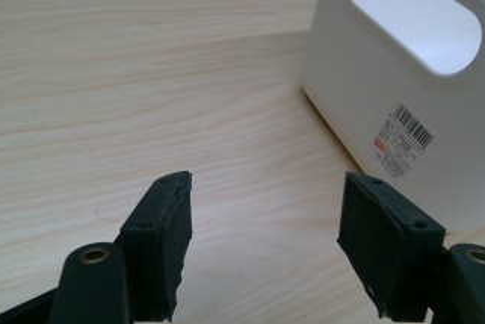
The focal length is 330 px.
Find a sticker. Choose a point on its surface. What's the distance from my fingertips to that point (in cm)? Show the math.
Where the fingertips would meet: at (268, 203), depth ≈ 11.4 cm
Sticker: at (404, 140), depth ≈ 16.7 cm
Forward = object depth − fingertip depth = 16.7 − 11.4 = 5.3 cm
Right of the fingertips ≈ 7.4 cm
Down from the fingertips ≈ -2.9 cm
Total distance = √(forward² + right² + down²) = √(5.3² + 7.4² + (-2.9)²) = 9.6 cm
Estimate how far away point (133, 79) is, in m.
0.252
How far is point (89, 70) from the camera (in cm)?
25.2
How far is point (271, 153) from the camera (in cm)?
22.2
